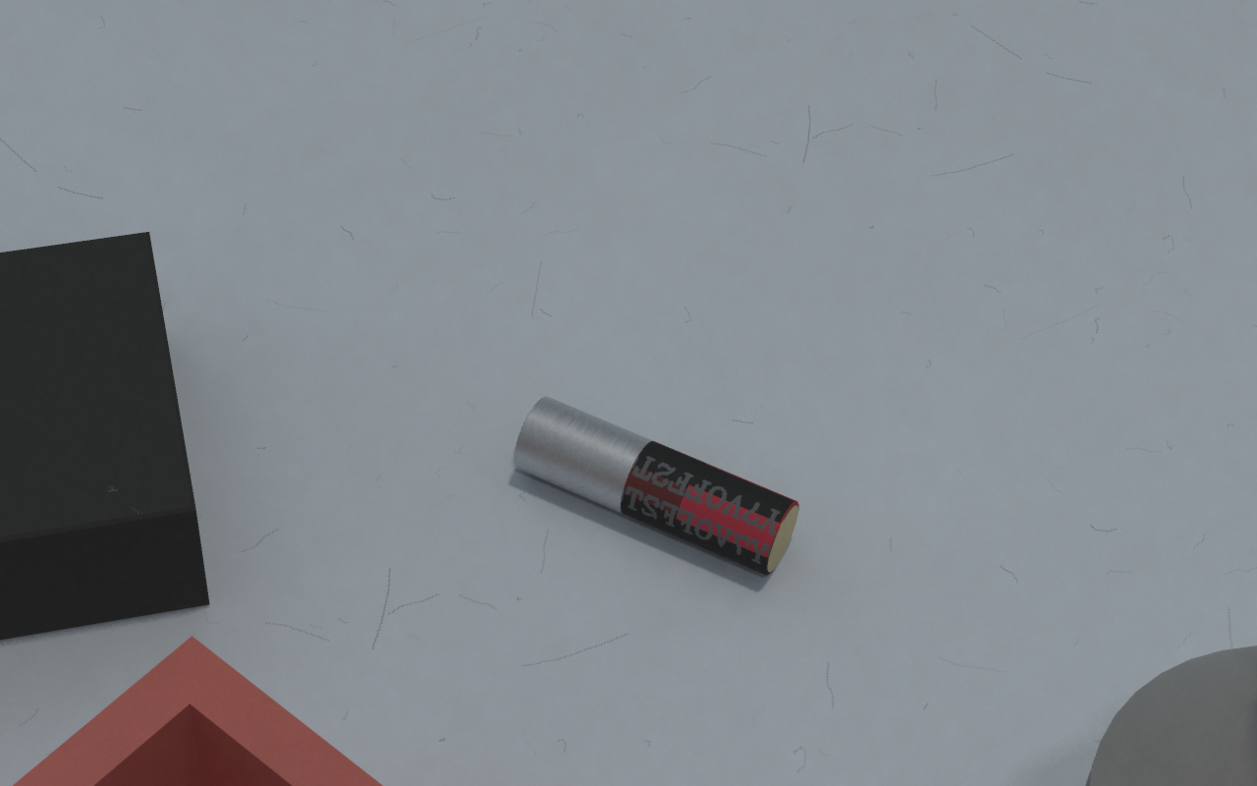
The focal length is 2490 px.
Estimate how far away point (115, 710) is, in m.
0.450
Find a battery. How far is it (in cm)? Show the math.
Pixel: (656, 484)
Edges: (522, 429), (789, 541)
Span in the image = √((789 − 522)² + (541 − 429)²) = 290 px
Physical span ≈ 6.7 cm
Distance = focal length × physical span / span in the image = 2490 × 6.7 / 290 = 57.5 cm
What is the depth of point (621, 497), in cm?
56.8
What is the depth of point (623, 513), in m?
0.573
